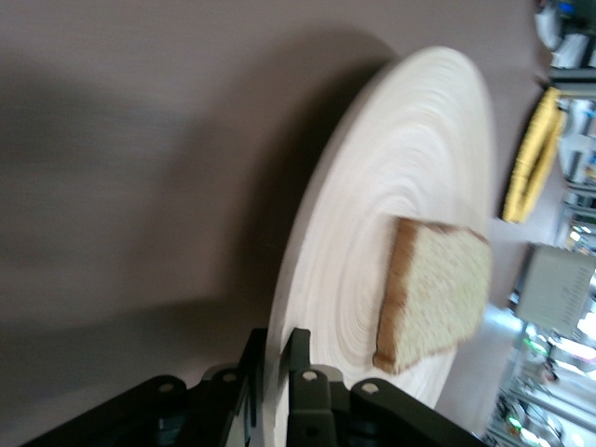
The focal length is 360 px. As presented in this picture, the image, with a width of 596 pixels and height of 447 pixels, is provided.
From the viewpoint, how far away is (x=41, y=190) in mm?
107

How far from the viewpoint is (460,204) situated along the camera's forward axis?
0.326 meters

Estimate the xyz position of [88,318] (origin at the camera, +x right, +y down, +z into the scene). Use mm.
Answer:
(-76, 32, 128)

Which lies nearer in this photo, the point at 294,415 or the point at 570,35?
the point at 294,415

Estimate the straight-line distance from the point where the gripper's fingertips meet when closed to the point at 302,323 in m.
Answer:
0.031

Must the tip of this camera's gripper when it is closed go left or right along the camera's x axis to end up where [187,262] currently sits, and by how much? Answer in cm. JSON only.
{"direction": "left", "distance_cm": 3.8}

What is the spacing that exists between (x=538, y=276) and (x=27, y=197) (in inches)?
49.44

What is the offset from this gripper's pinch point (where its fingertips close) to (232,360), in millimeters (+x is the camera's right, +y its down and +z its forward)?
(-26, 9, 28)

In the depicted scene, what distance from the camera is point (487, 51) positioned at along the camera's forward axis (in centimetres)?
37.4

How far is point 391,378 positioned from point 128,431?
0.814 feet

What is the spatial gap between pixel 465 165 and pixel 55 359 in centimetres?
30.6

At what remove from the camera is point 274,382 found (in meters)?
0.139

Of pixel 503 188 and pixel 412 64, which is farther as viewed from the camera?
pixel 503 188

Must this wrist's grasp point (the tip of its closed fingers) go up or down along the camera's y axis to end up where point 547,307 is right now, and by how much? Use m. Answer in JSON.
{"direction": "down", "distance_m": 0.174}

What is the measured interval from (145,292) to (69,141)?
63mm

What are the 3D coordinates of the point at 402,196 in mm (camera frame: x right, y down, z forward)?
(74, -22, 261)

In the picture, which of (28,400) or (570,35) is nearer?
(28,400)

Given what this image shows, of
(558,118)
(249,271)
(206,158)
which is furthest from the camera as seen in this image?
(558,118)

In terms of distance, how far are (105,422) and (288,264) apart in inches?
3.02

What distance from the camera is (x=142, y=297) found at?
0.142 meters

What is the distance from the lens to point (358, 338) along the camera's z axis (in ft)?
0.833

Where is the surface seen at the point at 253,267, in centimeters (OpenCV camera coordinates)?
(-2.4, 2.1, 18.7)

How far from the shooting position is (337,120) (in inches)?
8.25

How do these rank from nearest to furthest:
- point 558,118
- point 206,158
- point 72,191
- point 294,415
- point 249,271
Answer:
point 294,415 → point 72,191 → point 206,158 → point 249,271 → point 558,118

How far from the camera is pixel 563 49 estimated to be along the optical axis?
2.081 ft

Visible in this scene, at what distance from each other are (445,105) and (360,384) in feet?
0.685

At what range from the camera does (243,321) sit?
0.191 metres
